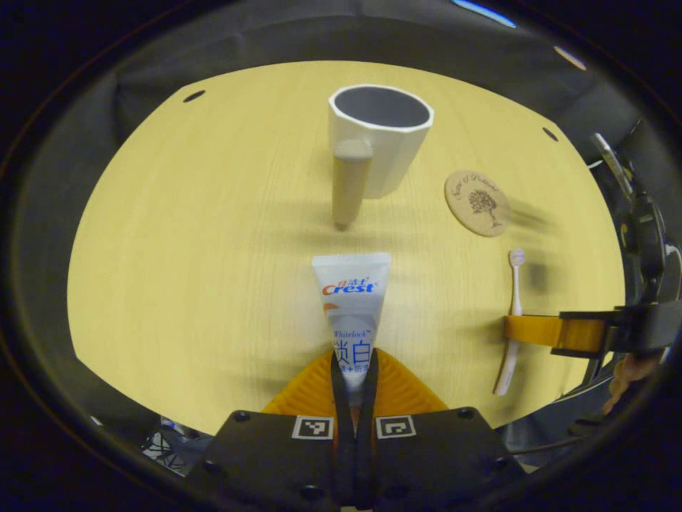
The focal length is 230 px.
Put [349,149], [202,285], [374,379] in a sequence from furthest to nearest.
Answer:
[202,285]
[349,149]
[374,379]

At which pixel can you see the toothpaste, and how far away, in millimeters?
(352, 299), 123 millimeters

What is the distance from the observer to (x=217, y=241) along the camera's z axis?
22.2cm

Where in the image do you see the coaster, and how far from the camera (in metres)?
(476, 202), 0.248 metres

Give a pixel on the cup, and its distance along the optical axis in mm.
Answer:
[381, 146], 162 mm

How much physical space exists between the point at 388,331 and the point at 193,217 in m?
0.27

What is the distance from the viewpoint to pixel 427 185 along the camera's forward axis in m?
0.26

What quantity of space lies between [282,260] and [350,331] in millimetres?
125

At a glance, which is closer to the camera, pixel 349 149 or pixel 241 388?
pixel 349 149

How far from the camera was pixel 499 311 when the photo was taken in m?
0.21

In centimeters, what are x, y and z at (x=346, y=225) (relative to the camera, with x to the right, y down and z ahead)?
(0.5, -3.6, 23.5)

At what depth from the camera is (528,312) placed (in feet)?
0.69

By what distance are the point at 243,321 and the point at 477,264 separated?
0.26 meters

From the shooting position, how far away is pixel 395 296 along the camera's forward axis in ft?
0.71

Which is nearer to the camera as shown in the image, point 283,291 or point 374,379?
point 374,379

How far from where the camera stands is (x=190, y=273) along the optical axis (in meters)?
0.21

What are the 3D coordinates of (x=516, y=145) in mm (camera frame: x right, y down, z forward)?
(345, -255, 292)

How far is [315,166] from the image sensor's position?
0.833 feet

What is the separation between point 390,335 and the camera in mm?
204

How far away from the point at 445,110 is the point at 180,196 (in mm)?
477
